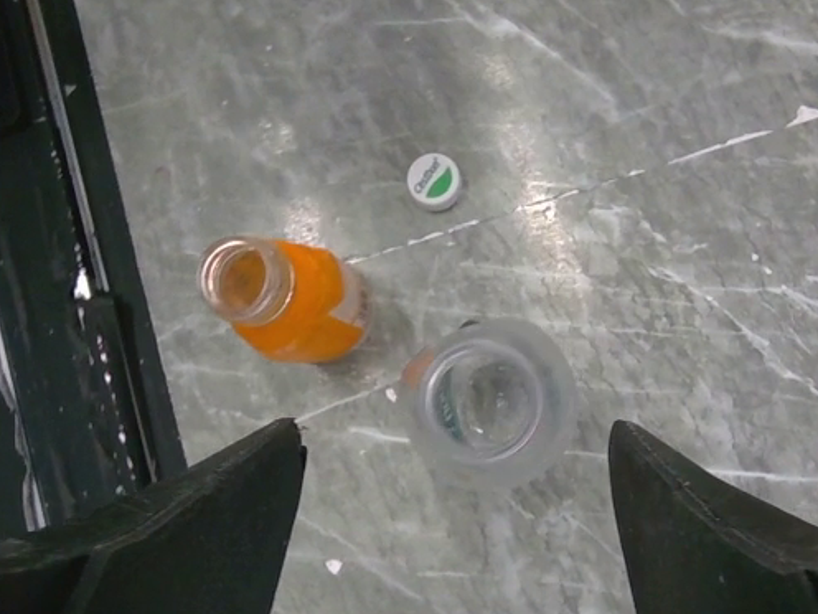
### Tell me the width of the white cap in the real world.
a) 0.8 inches b) 1.2 inches c) 1.9 inches d) 3.0 inches
b

### I'm curious how wide the bottle at pixel (289, 297) is.
a) 7.0 inches b) 2.4 inches c) 1.4 inches d) 4.1 inches
b

